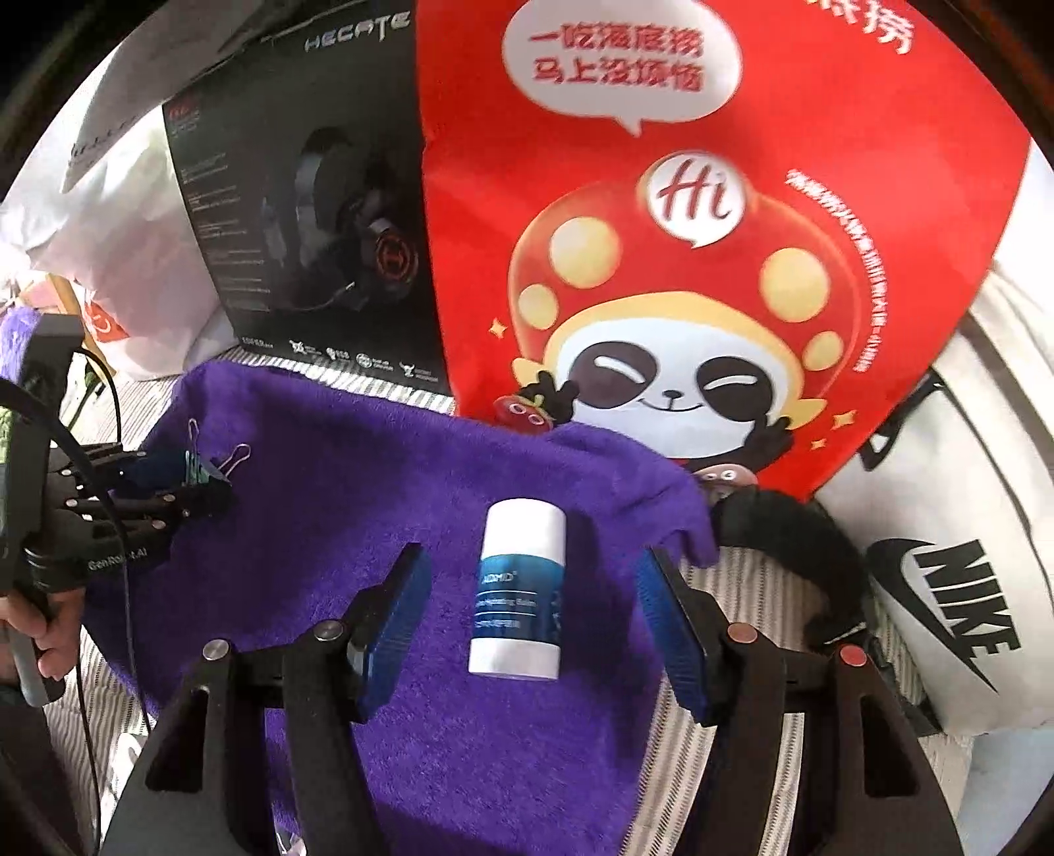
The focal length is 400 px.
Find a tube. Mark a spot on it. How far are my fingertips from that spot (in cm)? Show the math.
Where the fingertips would meet: pixel (539, 557), depth ≈ 12.9 cm
Tube: pixel (520, 585), depth ≈ 14.9 cm
Forward = object depth - fingertip depth = 14.9 - 12.9 = 2.0 cm
Right of the fingertips ≈ -0.7 cm
Down from the fingertips ≈ 1.7 cm
Distance = √(forward² + right² + down²) = √(2.0² + (-0.7)² + 1.7²) = 2.7 cm
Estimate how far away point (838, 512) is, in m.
0.186
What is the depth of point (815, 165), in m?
0.082
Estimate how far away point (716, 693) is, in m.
0.060
